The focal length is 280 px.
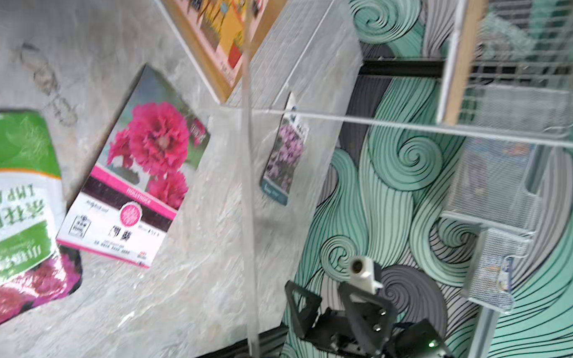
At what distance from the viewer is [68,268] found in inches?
9.10

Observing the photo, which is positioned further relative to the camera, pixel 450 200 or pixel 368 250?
pixel 368 250

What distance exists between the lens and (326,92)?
65.7 cm

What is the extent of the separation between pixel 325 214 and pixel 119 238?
626mm

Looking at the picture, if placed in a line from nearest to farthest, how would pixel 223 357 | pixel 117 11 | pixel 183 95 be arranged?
pixel 117 11 < pixel 183 95 < pixel 223 357

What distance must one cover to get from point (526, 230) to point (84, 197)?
718mm

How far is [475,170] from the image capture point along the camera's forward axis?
25.24 inches

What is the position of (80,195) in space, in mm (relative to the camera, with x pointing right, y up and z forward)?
(-187, -14, 234)

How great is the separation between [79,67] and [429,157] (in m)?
0.756

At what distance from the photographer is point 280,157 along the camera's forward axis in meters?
0.524

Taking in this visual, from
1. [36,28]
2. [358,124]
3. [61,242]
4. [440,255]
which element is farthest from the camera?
[358,124]

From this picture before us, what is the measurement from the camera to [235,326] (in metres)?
0.514

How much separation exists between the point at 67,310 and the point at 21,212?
10.2 centimetres

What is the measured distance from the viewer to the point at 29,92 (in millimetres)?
199

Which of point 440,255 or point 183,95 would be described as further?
point 440,255

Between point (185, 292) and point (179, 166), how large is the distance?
0.173m

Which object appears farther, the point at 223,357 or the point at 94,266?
the point at 223,357

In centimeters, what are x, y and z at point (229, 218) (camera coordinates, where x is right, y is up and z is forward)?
(-9.2, -6.0, 43.5)

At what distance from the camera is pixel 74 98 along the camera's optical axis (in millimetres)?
225

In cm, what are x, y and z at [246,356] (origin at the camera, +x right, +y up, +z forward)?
(-1.3, -5.5, 8.6)

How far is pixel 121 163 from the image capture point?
264 millimetres

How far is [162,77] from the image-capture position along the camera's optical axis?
291 millimetres

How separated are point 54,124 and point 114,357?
24.8cm
